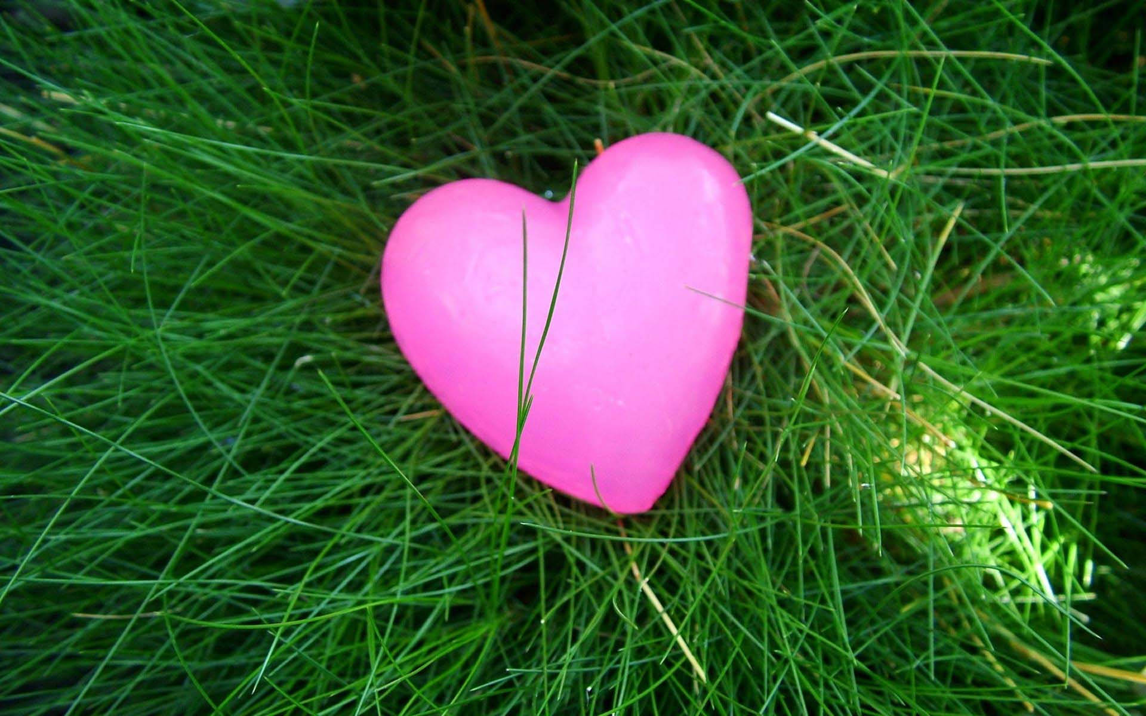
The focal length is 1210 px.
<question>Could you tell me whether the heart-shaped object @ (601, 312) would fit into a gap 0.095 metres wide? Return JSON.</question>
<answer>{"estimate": true}</answer>
